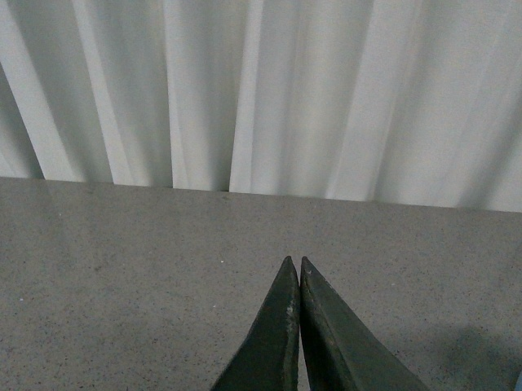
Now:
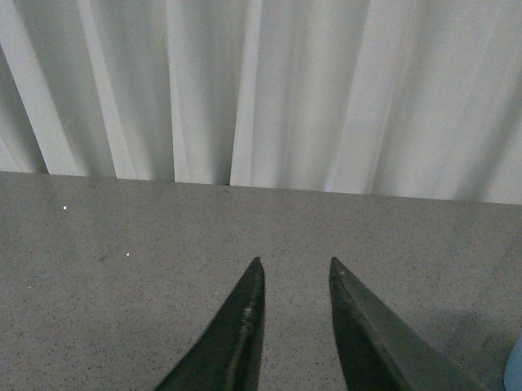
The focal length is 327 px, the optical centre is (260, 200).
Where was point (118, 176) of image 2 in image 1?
[115, 182]
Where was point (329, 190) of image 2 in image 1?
[330, 197]
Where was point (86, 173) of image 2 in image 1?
[82, 179]
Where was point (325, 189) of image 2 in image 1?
[326, 196]
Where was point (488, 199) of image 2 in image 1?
[493, 206]
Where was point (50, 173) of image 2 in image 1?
[46, 178]
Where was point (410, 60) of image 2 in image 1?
[414, 66]
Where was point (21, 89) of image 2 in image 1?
[16, 93]
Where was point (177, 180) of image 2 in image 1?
[175, 186]
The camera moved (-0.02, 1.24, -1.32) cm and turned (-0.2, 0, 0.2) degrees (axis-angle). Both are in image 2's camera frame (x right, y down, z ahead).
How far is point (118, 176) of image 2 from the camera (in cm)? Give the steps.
In image 1: (115, 182)
Lens distortion: small
Corrected for the turn = (115, 182) rotated by (0.2, 0, -0.2) degrees = (115, 181)
Disparity in y = 181 − 176 = 5 px, too small to triangulate
Estimated depth ≈ 72.7 cm
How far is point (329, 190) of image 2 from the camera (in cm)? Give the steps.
In image 1: (330, 197)
Lens distortion: small
Corrected for the turn = (330, 197) rotated by (0.2, 0, -0.2) degrees = (330, 196)
Disparity in y = 196 − 190 = 6 px, too small to triangulate
Estimated depth ≈ 70.7 cm
